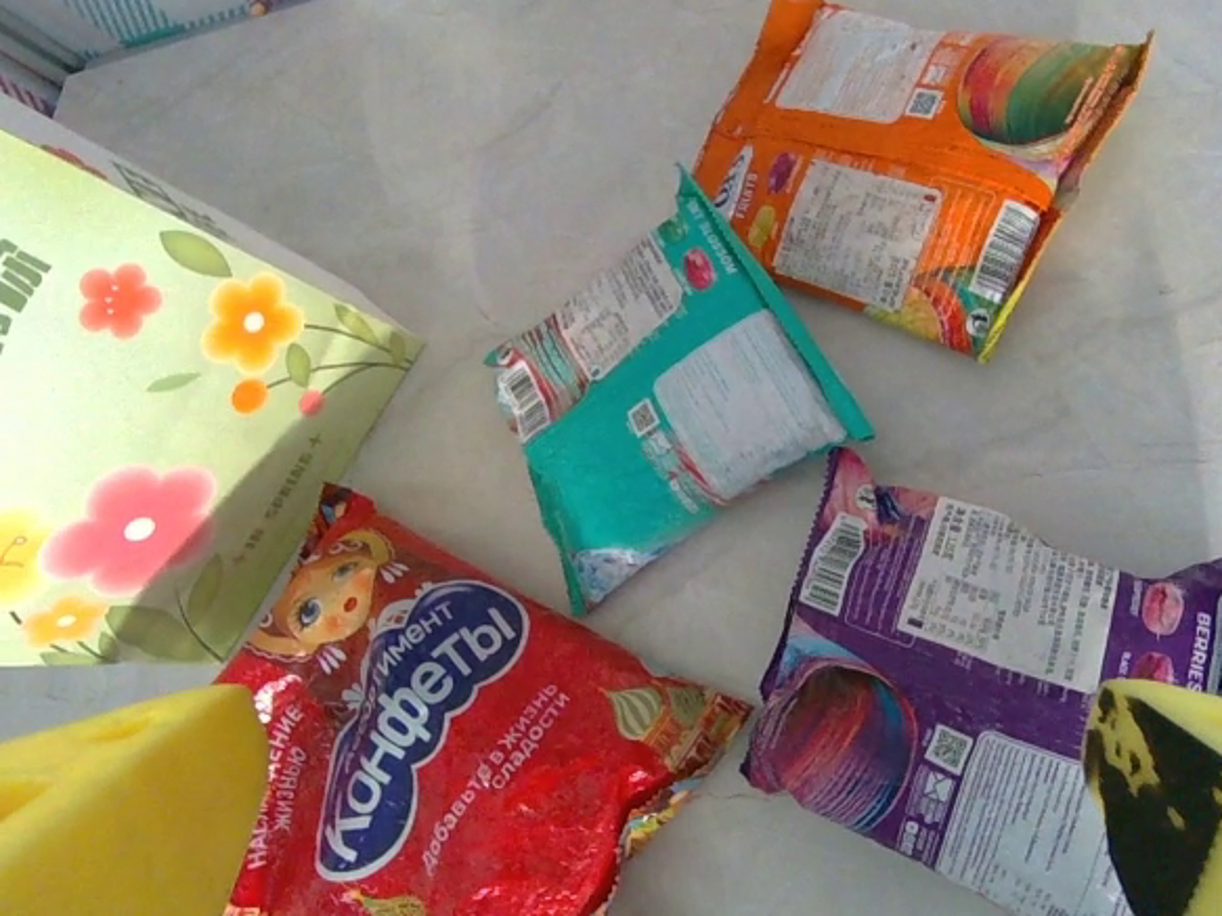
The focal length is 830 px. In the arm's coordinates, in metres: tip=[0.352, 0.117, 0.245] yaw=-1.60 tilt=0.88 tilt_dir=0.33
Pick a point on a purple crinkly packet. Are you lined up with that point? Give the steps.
Purple crinkly packet: at (948, 648)
Spot straight below the gripper: (912, 715)
Gap right in the image ≈ 0.014 m
Gap up in the image ≈ 0.019 m
Image right, in the arm's axes = (cos(yaw), sin(yaw)) = (cos(-1.60), sin(-1.60)) = (-0.029, -1.000)
Image up, in the arm's axes = (-sin(yaw), cos(yaw)) = (1.000, -0.029)
Move = gap right × image right + gap up × image up = 0.014 × (-0.029, -1.000) + 0.019 × (1.000, -0.029) = (0.019, -0.015) m
New position = tip + move = (0.352, 0.117) + (0.019, -0.015) = (0.371, 0.102) m
Distance to move = √(0.019² + (-0.015)²) = 0.024 m
Lined up (within 0.02 m)? 0.024 ≥ 0.02, so no
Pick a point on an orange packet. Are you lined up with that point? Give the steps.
Orange packet: at (891, 162)
Spot straight below the gripper: (912, 715)
Gap right in the image ≈ 0.015 m, after correcting for the viewing angle (in raw pixels, the point is left of the landing spot)
Gap up in the image ≈ 0.203 m
Image right, in the arm's axes = (cos(yaw), sin(yaw)) = (cos(-1.60), sin(-1.60)) = (-0.029, -1.000)
Image up, in the arm's axes = (-sin(yaw), cos(yaw)) = (1.000, -0.029)
Move = gap right × image right + gap up × image up = 0.015 × (-0.029, -1.000) + 0.203 × (1.000, -0.029) = (0.203, -0.021) m
New position = tip + move = (0.352, 0.117) + (0.203, -0.021) = (0.555, 0.096) m
Distance to move = √(0.203² + (-0.021)²) = 0.204 m
Lined up (within 0.02 m)? 0.204 ≥ 0.02, so no
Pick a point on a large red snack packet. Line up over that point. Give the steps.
Large red snack packet: at (476, 753)
Spot straight below the gripper: (912, 715)
Gap right in the image ≈ -0.152 m
Gap up in the image ≈ -0.012 m
Image right, in the arm's axes = (cos(yaw), sin(yaw)) = (cos(-1.60), sin(-1.60)) = (-0.029, -1.000)
Image up, in the arm's axes = (-sin(yaw), cos(yaw)) = (1.000, -0.029)
Move = gap right × image right + gap up × image up = -0.152 × (-0.029, -1.000) + (-0.012) × (1.000, -0.029) = (-0.008, 0.152) m
New position = tip + move = (0.352, 0.117) + (-0.008, 0.152) = (0.344, 0.269) m
Distance to move = √((-0.008)² + 0.152²) = 0.152 m
Lined up before the move (within 0.02 m)? 0.152 ≥ 0.02, so no
